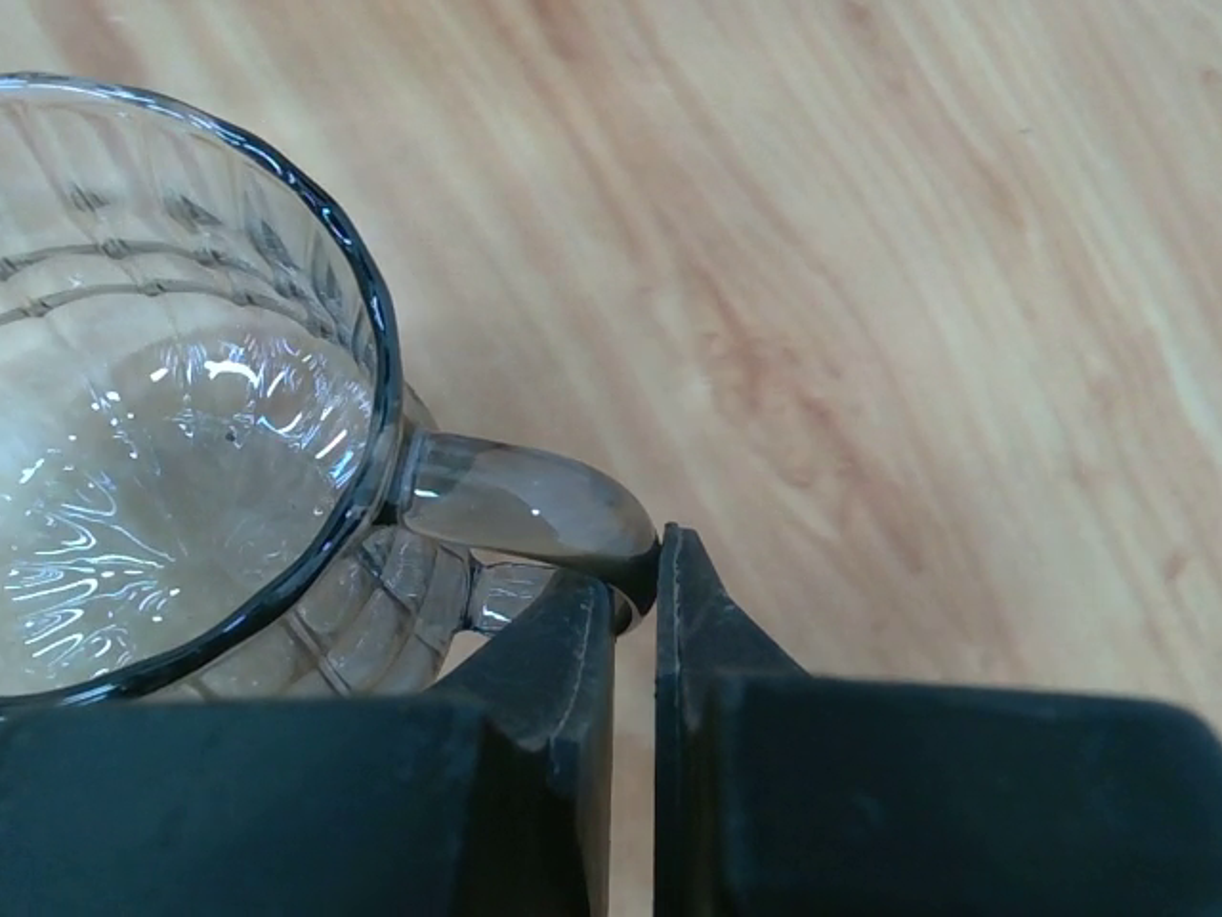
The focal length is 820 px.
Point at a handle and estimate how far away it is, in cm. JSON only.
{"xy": [514, 501], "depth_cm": 11.0}
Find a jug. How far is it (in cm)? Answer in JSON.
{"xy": [167, 511], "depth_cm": 16.6}
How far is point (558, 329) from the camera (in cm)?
20.3
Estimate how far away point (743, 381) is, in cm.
21.0
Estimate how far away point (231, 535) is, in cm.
16.5
